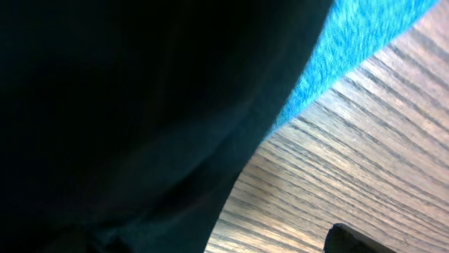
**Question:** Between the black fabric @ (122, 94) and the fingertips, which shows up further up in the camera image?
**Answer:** In the camera image, the black fabric @ (122, 94) appears further up.

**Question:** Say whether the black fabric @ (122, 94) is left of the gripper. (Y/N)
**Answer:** Y

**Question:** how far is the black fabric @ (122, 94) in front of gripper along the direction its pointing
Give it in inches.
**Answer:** 1.1 in or so.

